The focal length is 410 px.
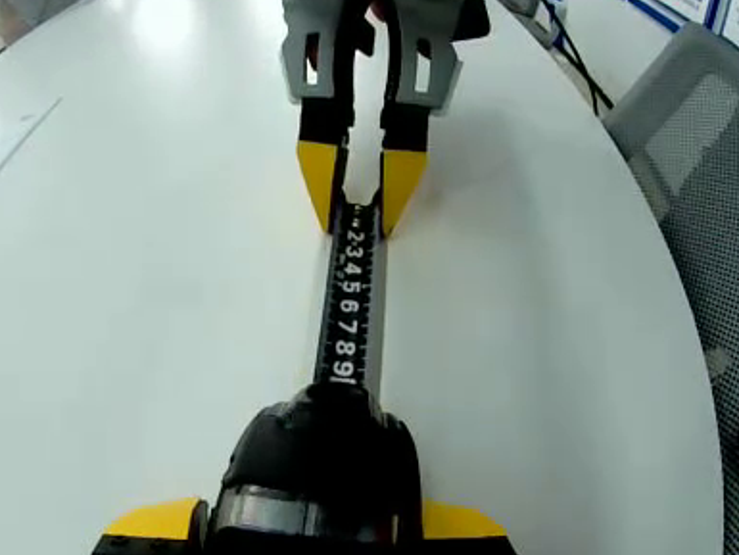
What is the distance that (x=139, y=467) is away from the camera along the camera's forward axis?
0.139 m

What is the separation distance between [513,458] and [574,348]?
6.8cm

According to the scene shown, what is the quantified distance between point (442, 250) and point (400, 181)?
0.046 metres

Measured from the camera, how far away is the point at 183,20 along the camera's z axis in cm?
48.5

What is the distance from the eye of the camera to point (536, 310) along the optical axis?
199 millimetres

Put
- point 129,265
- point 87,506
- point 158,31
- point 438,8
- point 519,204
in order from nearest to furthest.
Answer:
point 87,506 < point 438,8 < point 129,265 < point 519,204 < point 158,31

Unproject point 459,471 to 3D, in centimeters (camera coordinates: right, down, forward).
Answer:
(3.9, 7.9, 15.1)

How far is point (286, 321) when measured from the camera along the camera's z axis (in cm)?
18.7

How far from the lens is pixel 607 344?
19.0 centimetres

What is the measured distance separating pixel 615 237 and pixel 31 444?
365 millimetres

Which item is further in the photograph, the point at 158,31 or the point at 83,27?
the point at 83,27

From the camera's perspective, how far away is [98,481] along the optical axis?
13.2cm

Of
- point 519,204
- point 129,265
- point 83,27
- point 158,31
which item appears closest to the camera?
point 129,265

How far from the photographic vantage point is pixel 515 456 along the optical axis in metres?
0.155

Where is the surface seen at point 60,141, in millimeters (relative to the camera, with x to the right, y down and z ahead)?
(-287, -140, 288)

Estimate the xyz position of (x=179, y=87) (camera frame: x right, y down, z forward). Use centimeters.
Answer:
(-17.7, -19.0, 33.2)

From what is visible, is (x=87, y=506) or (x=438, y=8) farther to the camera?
(x=438, y=8)

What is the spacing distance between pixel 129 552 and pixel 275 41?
0.472 metres

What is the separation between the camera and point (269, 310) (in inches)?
7.49

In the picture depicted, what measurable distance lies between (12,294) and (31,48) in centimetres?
83.1

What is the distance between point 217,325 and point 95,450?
0.283ft

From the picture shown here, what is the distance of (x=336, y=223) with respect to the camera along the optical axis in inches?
8.40

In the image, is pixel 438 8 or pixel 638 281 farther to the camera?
pixel 638 281
